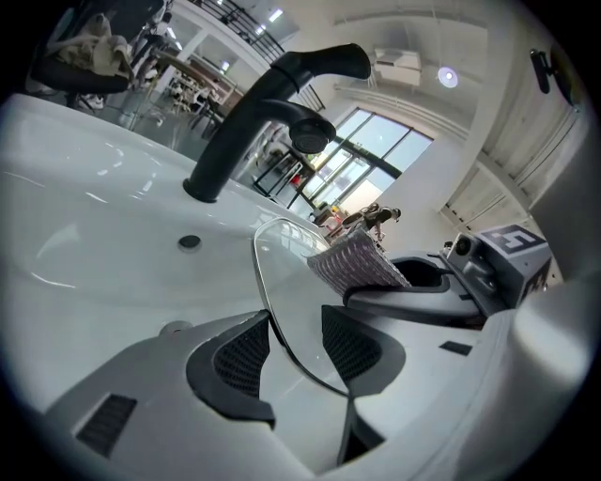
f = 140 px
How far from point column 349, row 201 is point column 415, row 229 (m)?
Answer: About 2.007 m.
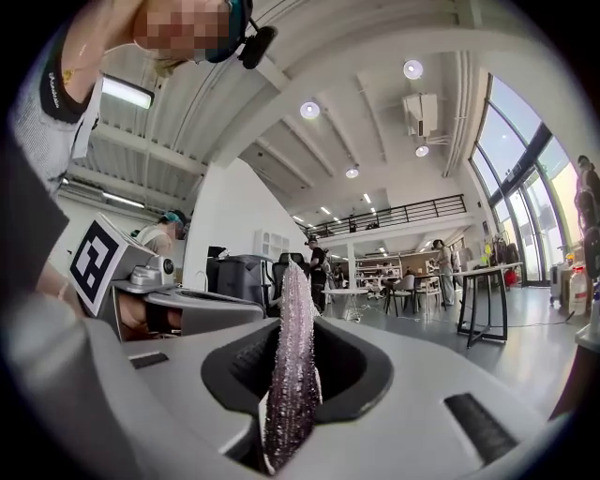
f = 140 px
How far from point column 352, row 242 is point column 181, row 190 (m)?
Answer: About 6.205 m.
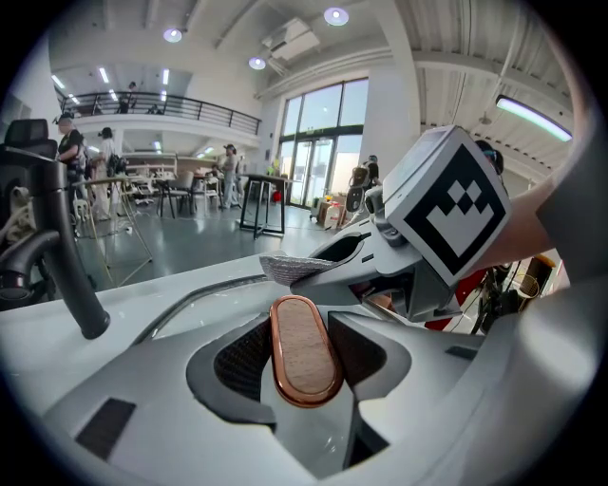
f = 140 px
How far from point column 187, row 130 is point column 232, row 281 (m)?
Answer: About 6.122 m.
